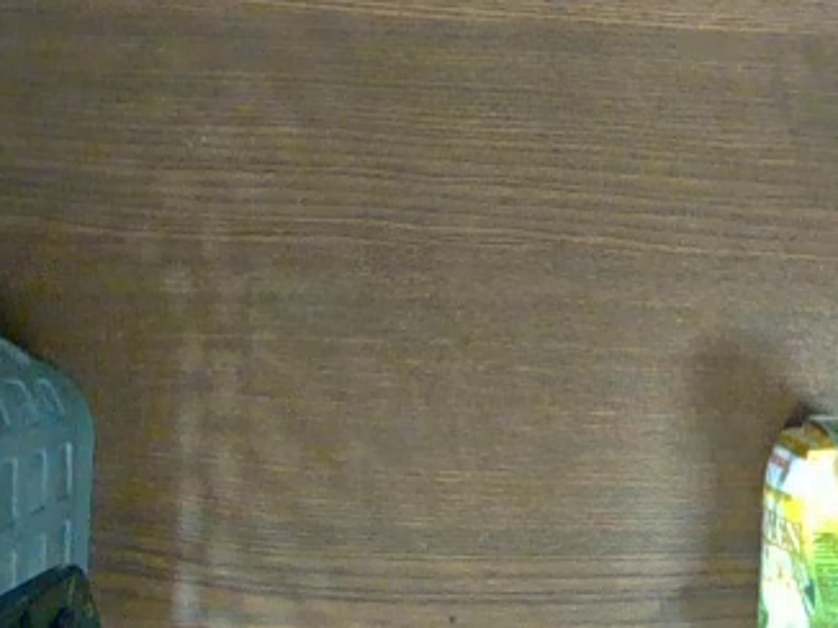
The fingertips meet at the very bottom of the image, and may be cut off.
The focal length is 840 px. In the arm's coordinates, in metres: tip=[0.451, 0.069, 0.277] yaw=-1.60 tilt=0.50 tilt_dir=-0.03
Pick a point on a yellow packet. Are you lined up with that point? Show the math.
Yellow packet: pixel (834, 505)
Going straight down, the gripper lands at: (513, 415)
Gap right in the picture ~ 0.128 m
Gap up in the picture ~ -0.031 m
Picture right, in the arm's axes = (cos(yaw), sin(yaw)) = (cos(-1.60), sin(-1.60)) = (-0.029, -1.000)
Picture up, in the arm's axes = (-sin(yaw), cos(yaw)) = (1.000, -0.029)
Move = gap right * picture right + gap up * picture up = 0.128 * (-0.029, -1.000) + (-0.031) * (1.000, -0.029) = (-0.035, -0.127) m
Target = tip + move = (0.451, 0.069) + (-0.035, -0.127) = (0.416, -0.058) m
Length of the move = sqrt((-0.035)**2 + (-0.127)**2) = 0.132 m
Lined up (within 0.02 m)? 0.132 >= 0.02, so no
